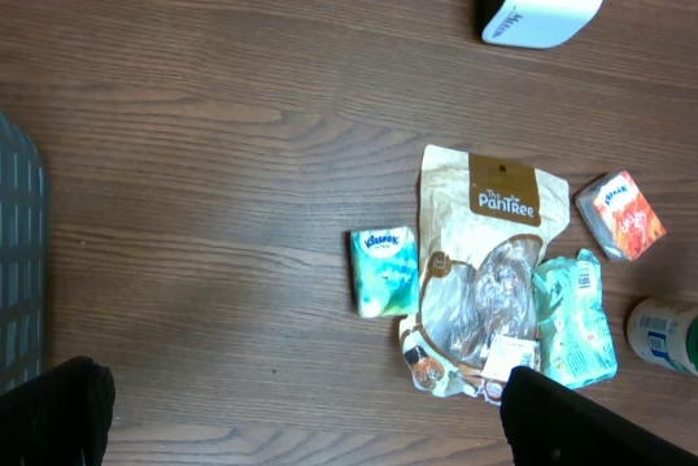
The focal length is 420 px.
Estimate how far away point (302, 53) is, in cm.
38.6
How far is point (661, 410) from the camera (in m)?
0.432
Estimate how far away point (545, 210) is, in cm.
39.1
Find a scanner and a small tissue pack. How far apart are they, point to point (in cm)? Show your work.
Scanner: at (536, 18), depth ≈ 37.3 cm
Small tissue pack: at (385, 269), depth ≈ 35.9 cm
Difference across the image ≈ 26.2 cm
Depth difference = 37.3 - 35.9 = 1.4 cm
Total distance = sqrt(difference across the image^2 + depth difference^2) = sqrt(26.2^2 + 1.4^2) = 26.2 cm
